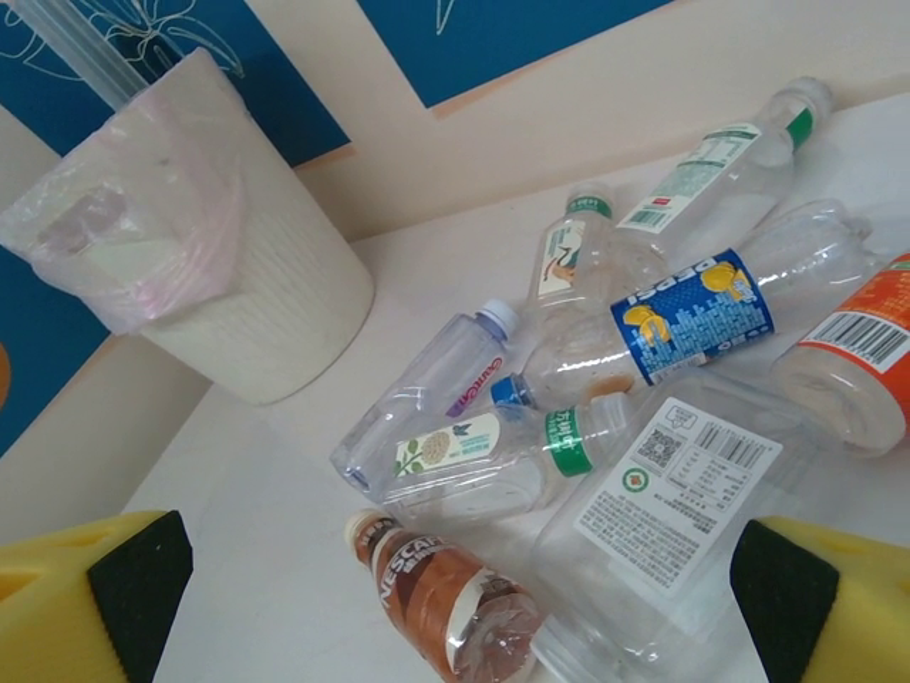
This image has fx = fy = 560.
finger alignment to the brown bottle at x=472, y=622 - Right by 0.007 metres, then down by 0.160 metres
tool-frame planar TCP move to the white printed label at x=728, y=143 - Right by 0.184 metres, then up by 0.023 metres
the brown bottle at x=472, y=622 forward offset from fingertips along the gripper's pointing direction - 0.103 metres
